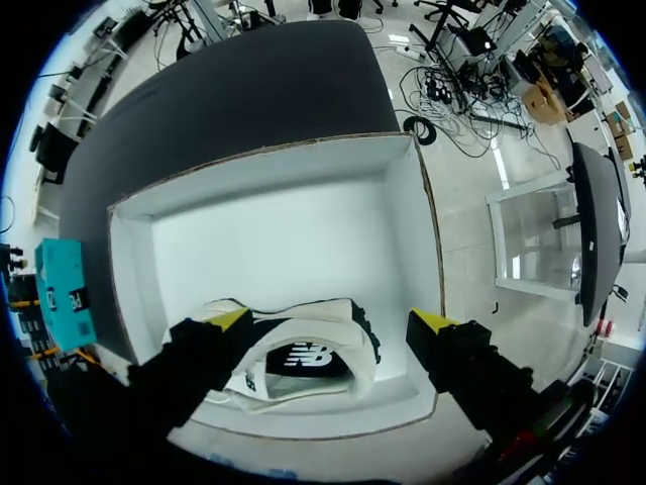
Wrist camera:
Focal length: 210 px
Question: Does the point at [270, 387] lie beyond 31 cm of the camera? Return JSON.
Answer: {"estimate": false}

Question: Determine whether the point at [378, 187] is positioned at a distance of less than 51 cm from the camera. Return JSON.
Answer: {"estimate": true}

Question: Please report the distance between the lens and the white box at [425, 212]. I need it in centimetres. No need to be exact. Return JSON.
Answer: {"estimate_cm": 17}

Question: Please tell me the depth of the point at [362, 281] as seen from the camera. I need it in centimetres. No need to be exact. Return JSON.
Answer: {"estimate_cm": 26}

